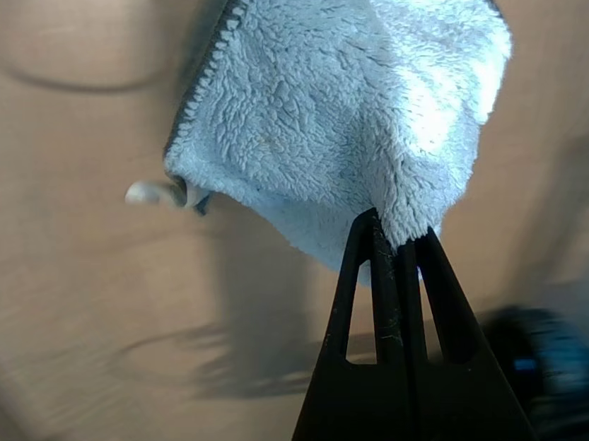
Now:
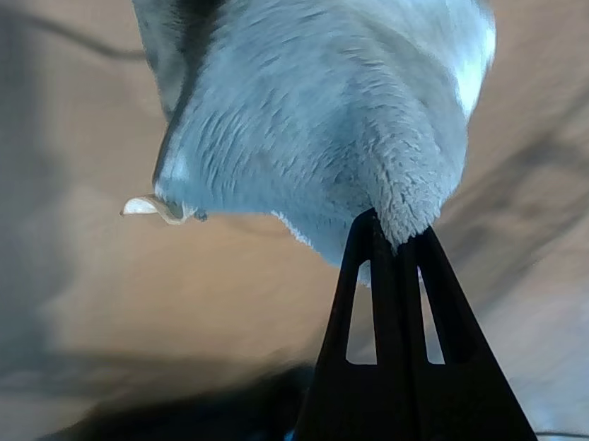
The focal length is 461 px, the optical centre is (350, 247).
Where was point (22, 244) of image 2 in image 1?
[284, 250]
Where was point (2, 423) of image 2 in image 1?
[282, 417]
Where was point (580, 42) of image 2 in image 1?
out of view
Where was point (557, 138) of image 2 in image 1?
out of view
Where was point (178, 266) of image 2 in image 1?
hidden
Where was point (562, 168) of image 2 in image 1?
out of view
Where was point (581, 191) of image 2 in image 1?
out of view
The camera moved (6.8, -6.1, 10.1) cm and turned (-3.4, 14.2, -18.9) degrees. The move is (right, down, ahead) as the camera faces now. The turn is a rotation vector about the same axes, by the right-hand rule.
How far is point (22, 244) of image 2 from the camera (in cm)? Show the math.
Match in image 1: (284, 250)
Lens distortion: small
Corrected for the turn = (284, 250) rotated by (3.4, -14.2, 18.9) degrees = (170, 179)
Shift in x = 170 - 22 = 148 px
Pixels from centre = 170 - 350 = -180 px
Depth = (focal length · move right - pixels from centre · move ahead) / shift = (461 · 6.8 - (-180) · 10.1) / 148 = (3134.8 - (-1818)) / 148 = 4952.8 / 148 = 33.5 cm
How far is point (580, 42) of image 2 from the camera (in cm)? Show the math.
Match in image 1: out of view, so can't triangulate
Depth by eye ≈ 29.2 cm
